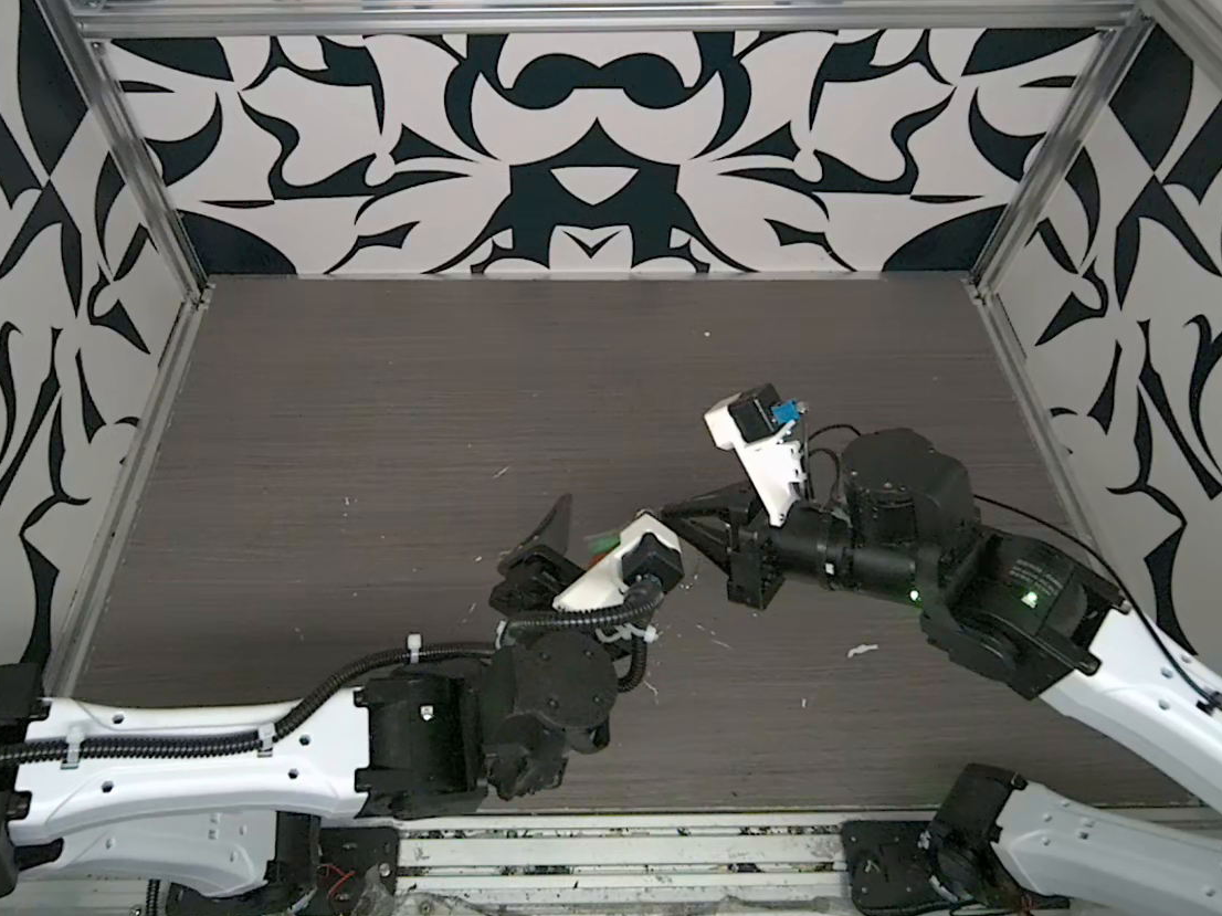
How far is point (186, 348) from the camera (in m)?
1.208
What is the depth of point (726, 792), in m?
0.797
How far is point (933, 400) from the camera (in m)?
1.112
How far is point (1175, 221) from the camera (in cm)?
90.7
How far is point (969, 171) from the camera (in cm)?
114.4
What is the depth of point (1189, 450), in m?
0.886
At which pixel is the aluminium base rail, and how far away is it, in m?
(449, 867), 0.763 m
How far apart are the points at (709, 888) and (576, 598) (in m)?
0.364
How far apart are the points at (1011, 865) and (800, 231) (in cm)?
83.2
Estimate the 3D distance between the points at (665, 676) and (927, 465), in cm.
47.3
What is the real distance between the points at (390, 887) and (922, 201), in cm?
107.0
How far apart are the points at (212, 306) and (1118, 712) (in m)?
1.141
